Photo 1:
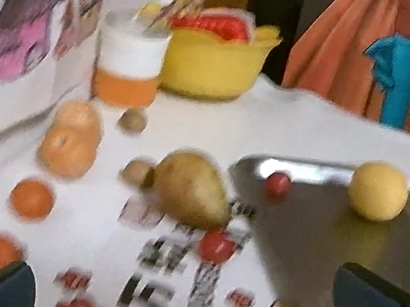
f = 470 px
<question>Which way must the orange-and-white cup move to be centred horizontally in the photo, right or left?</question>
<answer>right</answer>
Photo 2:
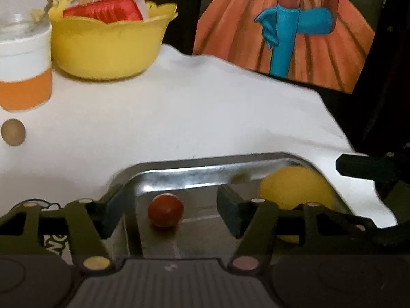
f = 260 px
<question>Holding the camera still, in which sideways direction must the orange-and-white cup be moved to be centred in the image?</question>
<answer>right</answer>
